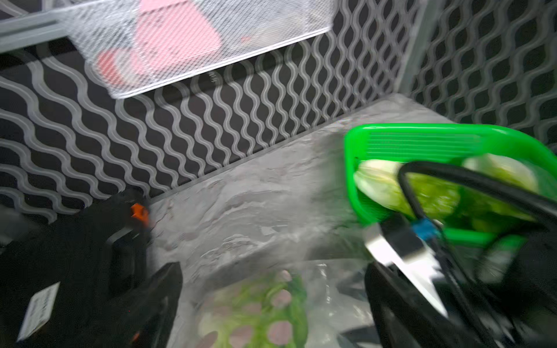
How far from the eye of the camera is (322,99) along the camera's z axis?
64.3 cm

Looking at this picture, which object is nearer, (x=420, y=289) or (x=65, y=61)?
(x=420, y=289)

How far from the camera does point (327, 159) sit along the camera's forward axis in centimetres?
56.0

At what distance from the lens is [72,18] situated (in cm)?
22.3

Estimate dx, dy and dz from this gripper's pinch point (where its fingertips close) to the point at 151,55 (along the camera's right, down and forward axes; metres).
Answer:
(-0.172, -0.193, 0.176)

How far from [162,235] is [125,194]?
0.410 ft

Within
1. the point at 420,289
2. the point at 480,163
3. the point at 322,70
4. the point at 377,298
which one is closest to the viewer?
the point at 377,298

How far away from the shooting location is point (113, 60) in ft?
0.847

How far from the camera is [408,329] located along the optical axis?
0.226 feet

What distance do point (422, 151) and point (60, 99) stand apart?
78.8 cm

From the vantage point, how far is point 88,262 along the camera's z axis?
36.5 centimetres

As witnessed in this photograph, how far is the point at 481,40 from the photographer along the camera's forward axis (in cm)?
51.9

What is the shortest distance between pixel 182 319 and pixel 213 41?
450 millimetres

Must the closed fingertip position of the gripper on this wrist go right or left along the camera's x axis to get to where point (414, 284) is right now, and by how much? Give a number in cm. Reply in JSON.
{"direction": "right", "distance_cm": 13.2}

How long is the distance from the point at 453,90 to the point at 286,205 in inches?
25.26

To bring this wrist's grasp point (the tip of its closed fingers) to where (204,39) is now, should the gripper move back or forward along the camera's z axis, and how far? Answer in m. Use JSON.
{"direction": "forward", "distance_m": 0.192}

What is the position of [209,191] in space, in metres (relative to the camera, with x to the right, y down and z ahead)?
(-0.180, 0.069, 0.534)

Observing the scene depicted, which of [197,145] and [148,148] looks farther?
[197,145]

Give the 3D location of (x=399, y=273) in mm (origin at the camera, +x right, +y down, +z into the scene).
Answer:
(126, 104, 197)

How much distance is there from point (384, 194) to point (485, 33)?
51.2 cm

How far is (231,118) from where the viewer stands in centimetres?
53.8

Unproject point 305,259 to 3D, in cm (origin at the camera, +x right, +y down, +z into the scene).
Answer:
(6.4, 18.1, 39.7)

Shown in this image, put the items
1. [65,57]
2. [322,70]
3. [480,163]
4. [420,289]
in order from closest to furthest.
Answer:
1. [420,289]
2. [65,57]
3. [480,163]
4. [322,70]

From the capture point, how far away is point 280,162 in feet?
1.873

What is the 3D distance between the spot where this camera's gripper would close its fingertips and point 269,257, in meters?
0.339

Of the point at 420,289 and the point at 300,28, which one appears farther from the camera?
the point at 300,28

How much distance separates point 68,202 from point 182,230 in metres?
0.294
